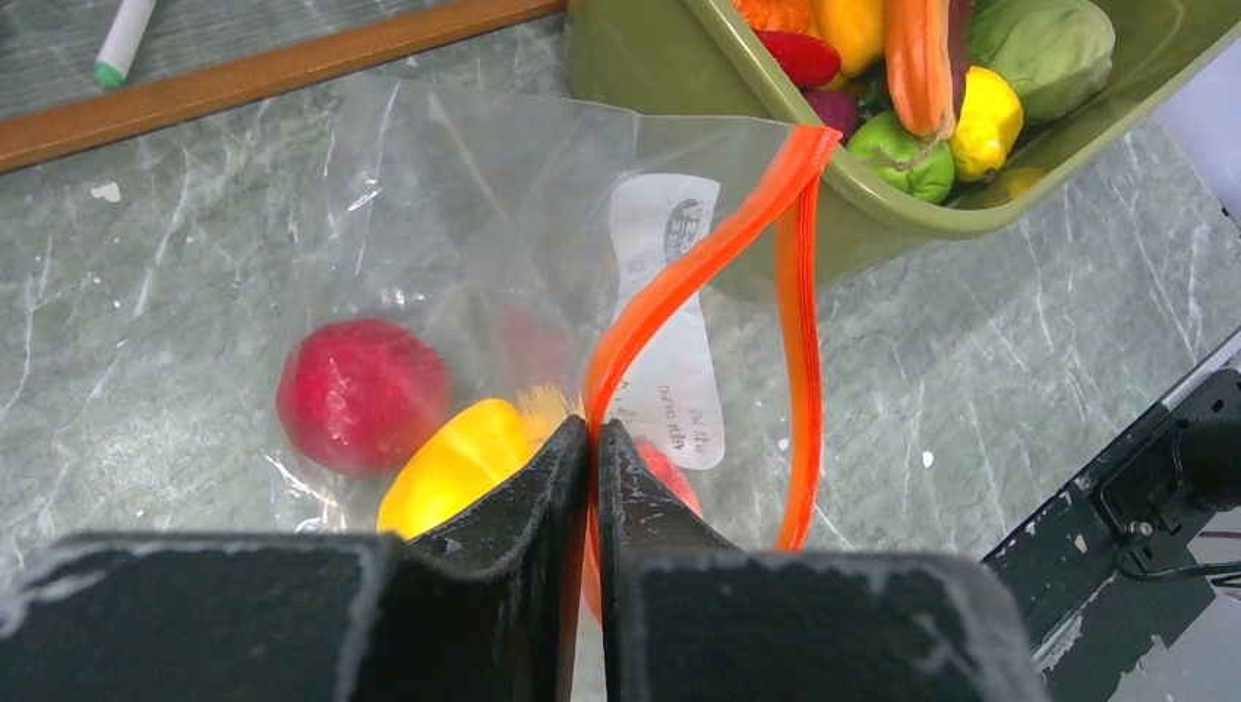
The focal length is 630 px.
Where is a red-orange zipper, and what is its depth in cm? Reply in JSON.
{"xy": [703, 249], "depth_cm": 14.6}
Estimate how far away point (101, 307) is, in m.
0.310
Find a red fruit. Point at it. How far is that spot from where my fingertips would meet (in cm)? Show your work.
Where the fingertips would meet: at (593, 429), depth ≈ 14.9 cm
Red fruit: at (359, 392), depth ≈ 28.2 cm
Ahead = object depth - fingertip depth = 28.2 - 14.9 = 13.3 cm
Right of the fingertips ≈ -11.0 cm
Down from the fingertips ≈ -0.1 cm
Distance = √(ahead² + right² + down²) = √(13.3² + (-11.0)² + (-0.1)²) = 17.3 cm
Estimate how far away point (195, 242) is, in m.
0.330
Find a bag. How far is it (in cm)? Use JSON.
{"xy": [483, 220], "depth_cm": 37.4}
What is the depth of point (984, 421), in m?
0.436
